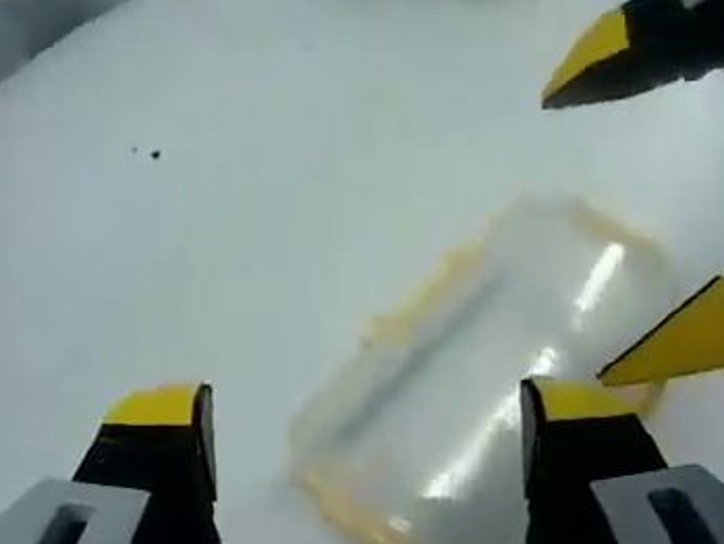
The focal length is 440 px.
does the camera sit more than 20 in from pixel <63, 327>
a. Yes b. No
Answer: b
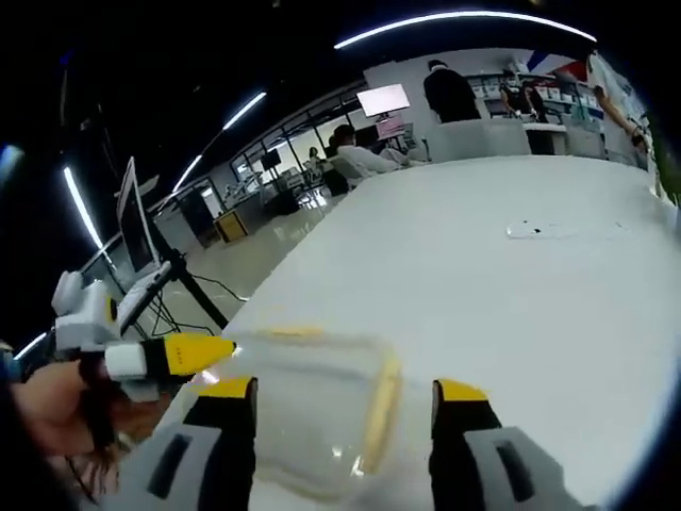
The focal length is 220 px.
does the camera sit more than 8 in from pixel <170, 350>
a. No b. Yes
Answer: a
